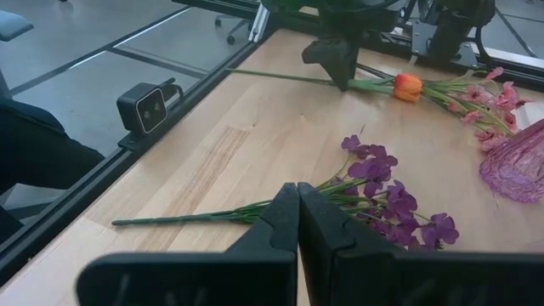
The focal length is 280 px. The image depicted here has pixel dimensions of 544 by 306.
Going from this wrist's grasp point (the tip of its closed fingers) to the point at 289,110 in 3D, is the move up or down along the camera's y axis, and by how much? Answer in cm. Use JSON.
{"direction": "up", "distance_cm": 7.7}

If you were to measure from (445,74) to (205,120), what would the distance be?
1.549ft

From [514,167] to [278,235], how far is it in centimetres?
37.6

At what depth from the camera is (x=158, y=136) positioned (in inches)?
13.21

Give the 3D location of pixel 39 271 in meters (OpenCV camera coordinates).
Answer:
(-0.183, 0.095, 0.217)

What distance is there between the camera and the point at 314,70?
0.495 m

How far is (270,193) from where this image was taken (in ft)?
0.959

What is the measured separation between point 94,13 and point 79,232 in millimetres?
2999

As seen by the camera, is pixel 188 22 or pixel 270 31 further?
pixel 188 22

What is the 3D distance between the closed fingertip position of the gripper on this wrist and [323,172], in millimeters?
219

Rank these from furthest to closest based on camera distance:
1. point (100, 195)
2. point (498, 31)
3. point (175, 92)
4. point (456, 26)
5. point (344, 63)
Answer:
1. point (498, 31)
2. point (456, 26)
3. point (344, 63)
4. point (175, 92)
5. point (100, 195)

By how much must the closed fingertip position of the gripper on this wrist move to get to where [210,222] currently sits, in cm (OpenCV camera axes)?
(-6.8, 4.8, 15.2)

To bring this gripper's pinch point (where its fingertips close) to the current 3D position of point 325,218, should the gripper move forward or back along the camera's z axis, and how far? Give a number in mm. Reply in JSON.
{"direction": "back", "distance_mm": 34}

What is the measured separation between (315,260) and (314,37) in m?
0.601

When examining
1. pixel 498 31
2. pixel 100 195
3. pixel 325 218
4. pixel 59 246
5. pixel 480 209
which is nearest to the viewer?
pixel 325 218

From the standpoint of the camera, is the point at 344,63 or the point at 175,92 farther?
the point at 344,63

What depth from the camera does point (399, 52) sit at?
1.853ft

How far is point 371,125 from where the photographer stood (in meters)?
0.395

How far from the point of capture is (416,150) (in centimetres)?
36.4

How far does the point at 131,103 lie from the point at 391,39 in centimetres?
51.7

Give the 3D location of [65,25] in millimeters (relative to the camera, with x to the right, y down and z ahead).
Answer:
(-1706, -1046, 2264)

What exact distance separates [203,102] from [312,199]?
339 mm

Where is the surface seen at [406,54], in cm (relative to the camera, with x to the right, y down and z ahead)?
(27.8, -19.8, 56.2)

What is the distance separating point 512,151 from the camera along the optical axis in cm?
31.8

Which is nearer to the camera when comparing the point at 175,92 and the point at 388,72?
the point at 175,92

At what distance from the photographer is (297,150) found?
1.128ft

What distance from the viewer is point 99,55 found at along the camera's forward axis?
1963 mm
